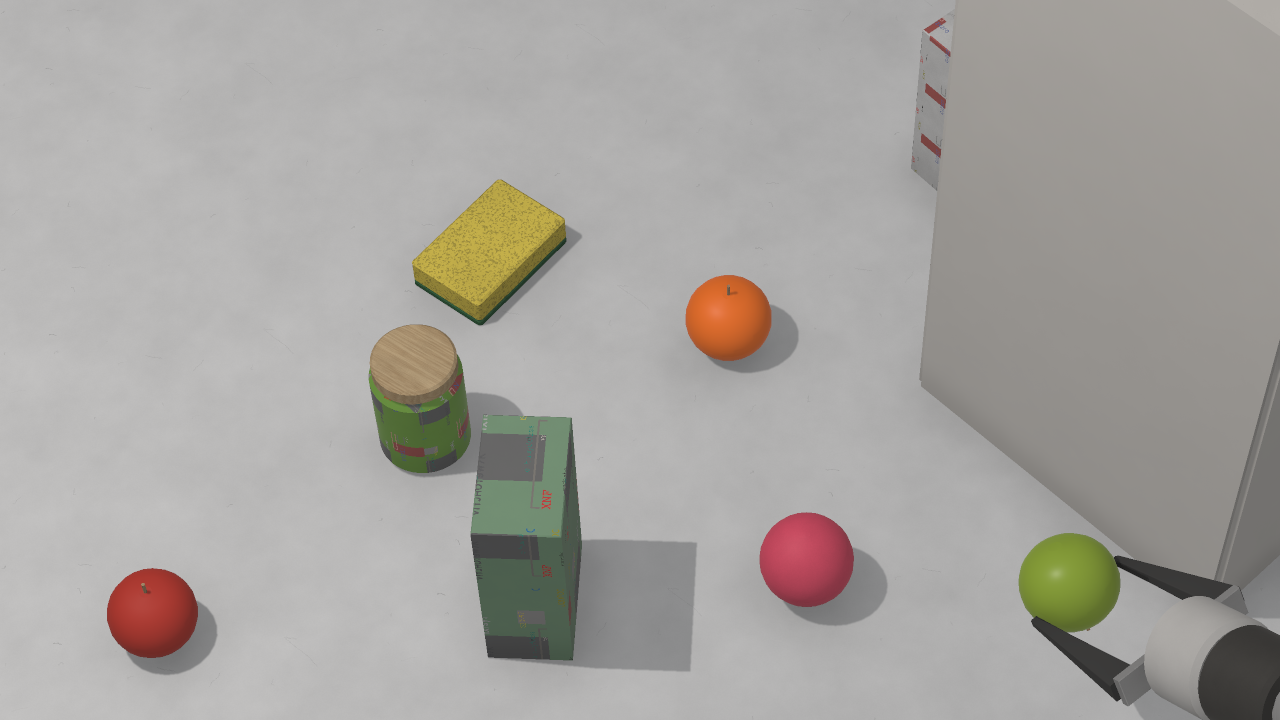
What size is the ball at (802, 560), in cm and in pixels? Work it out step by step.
True span ≈ 6.6 cm
Endpoints: (764, 580), (848, 538)
Span in pixels = √((848 - 764)² + (580 - 538)²) = 94 px
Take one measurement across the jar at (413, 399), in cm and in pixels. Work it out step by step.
True span ≈ 6.7 cm
Endpoints: (373, 406), (465, 391)
Span in pixels = √((465 - 373)² + (406 - 391)²) = 93 px
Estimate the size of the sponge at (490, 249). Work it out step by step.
True span ≈ 11.0 cm
Endpoints: (440, 300), (538, 202)
Span in pixels = √((538 - 440)² + (300 - 202)²) = 139 px
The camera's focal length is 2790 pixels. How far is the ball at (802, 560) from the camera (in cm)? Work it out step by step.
Distance = focal length × true span / span in pixels = 2790 × 6.6 / 94 = 195.9 cm
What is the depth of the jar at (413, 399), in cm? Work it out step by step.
Distance = focal length × true span / span in pixels = 2790 × 6.7 / 93 = 201.0 cm
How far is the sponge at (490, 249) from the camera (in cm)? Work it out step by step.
Distance = focal length × true span / span in pixels = 2790 × 11.0 / 139 = 220.8 cm
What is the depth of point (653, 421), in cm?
208.3
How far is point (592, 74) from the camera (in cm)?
228.4
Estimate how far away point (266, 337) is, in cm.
213.7
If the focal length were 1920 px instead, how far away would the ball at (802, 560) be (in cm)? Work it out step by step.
Distance = focal length × true span / span in pixels = 1920 × 6.6 / 94 = 134.8 cm
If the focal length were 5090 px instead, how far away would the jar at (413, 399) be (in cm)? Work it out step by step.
Distance = focal length × true span / span in pixels = 5090 × 6.7 / 93 = 366.7 cm
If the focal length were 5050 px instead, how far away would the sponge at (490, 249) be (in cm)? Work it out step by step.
Distance = focal length × true span / span in pixels = 5050 × 11.0 / 139 = 399.6 cm
